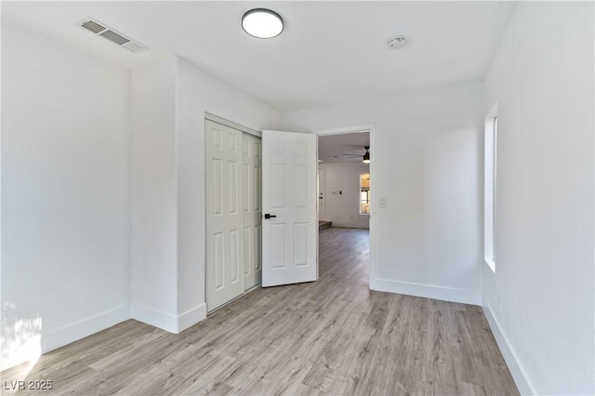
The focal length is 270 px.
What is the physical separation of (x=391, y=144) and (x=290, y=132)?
1.36 meters

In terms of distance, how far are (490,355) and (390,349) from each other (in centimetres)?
73

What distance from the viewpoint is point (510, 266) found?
1.92 meters

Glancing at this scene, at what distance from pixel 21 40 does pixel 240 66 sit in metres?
1.62

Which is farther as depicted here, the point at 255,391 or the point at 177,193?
the point at 177,193

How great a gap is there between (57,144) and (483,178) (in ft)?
13.3

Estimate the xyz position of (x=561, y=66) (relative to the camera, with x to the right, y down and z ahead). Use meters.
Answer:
(1.20, -0.60, 1.23)

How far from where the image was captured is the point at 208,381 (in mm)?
1788

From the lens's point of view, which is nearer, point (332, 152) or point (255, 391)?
point (255, 391)

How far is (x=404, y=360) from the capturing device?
2.01 meters

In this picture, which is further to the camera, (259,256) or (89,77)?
(259,256)

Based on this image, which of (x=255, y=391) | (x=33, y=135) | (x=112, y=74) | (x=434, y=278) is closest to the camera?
(x=255, y=391)

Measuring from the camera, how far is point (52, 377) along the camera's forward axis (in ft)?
5.96

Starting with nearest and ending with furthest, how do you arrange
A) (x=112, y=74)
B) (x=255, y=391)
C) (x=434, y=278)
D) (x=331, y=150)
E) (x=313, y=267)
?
(x=255, y=391) → (x=112, y=74) → (x=434, y=278) → (x=313, y=267) → (x=331, y=150)

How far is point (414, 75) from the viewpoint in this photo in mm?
2838

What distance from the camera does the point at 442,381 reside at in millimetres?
1772

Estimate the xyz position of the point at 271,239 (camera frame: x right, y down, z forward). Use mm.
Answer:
(-345, 558, 3629)

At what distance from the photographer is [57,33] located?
209cm

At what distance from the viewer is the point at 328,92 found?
3299 millimetres

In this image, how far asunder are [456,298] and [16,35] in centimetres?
465

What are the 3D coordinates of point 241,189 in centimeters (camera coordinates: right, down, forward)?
(-69, -11, 330)

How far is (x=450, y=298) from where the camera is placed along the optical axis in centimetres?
310

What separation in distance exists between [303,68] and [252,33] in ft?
2.57
